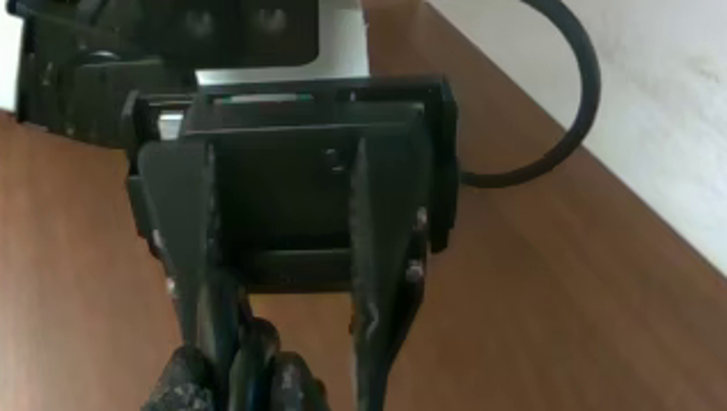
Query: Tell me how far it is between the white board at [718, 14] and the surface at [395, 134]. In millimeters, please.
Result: Estimated: 598 millimeters.
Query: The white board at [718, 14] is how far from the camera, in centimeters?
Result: I'd say 69.9 centimeters.
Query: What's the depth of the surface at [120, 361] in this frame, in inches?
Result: The camera is 25.6 inches from the surface at [120, 361].
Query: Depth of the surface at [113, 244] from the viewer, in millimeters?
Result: It's about 751 millimeters away.
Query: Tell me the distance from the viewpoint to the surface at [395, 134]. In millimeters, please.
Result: Close to 207 millimeters.
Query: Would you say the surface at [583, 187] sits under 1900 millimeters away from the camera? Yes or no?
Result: Yes.
